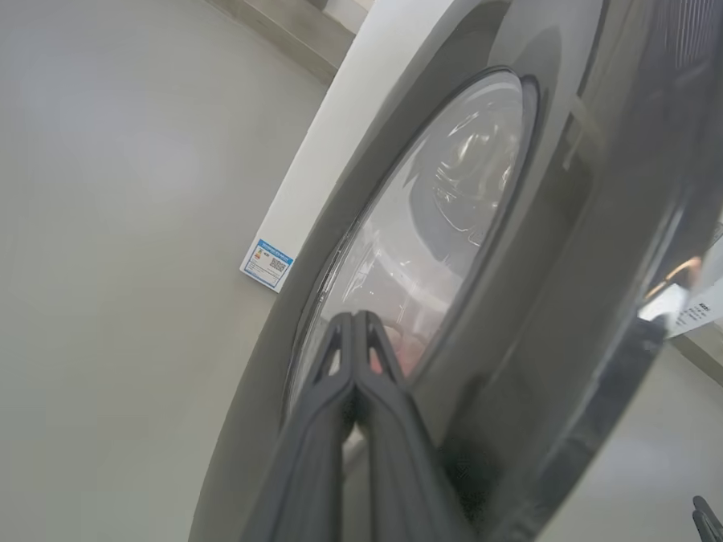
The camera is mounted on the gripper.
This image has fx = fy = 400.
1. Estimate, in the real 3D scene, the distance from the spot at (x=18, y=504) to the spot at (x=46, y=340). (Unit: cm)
22.2 cm or so.
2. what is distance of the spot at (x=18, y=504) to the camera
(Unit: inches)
I'd say 18.8 in.
